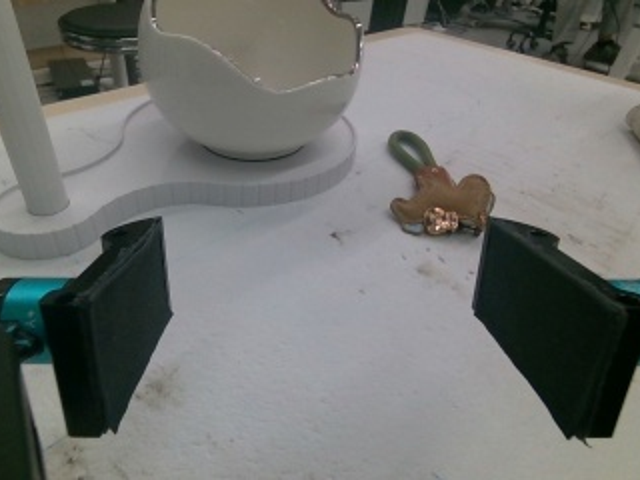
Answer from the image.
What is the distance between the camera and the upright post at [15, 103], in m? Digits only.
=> 0.179
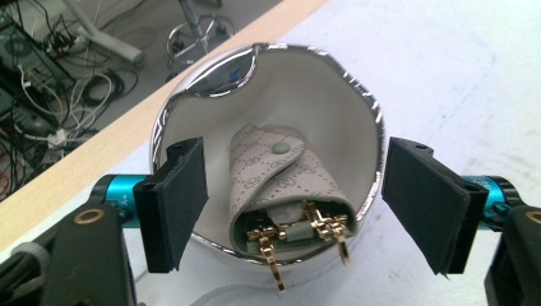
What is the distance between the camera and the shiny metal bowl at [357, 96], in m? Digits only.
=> 0.163
